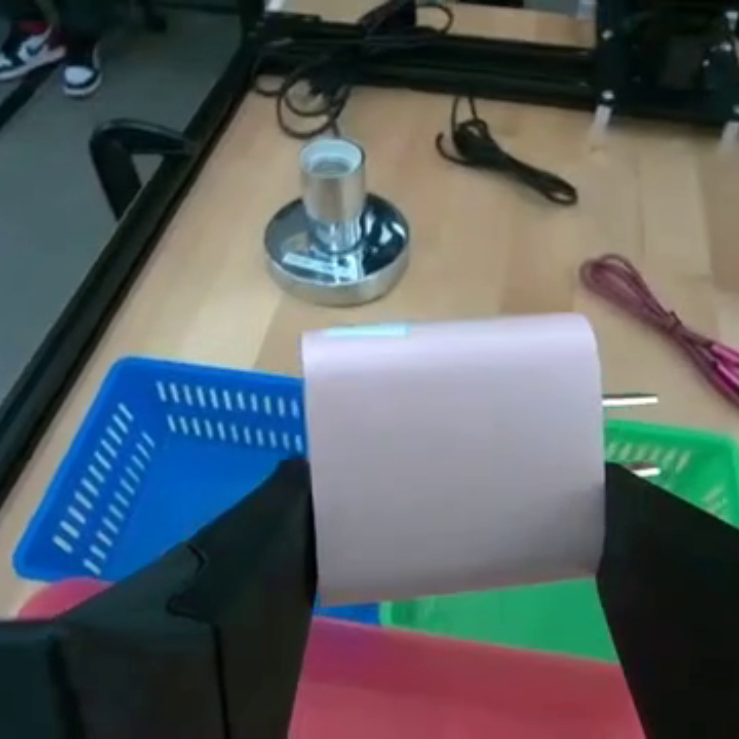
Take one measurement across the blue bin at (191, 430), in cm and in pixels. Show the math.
Actual size ≈ 12.6 cm
Edge pixels: (17, 547), (259, 374)
Size in pixels = √((259 − 17)² + (547 − 374)²) = 297 px
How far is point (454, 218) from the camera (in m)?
0.485
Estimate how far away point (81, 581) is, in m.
0.253
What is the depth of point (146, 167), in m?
0.500
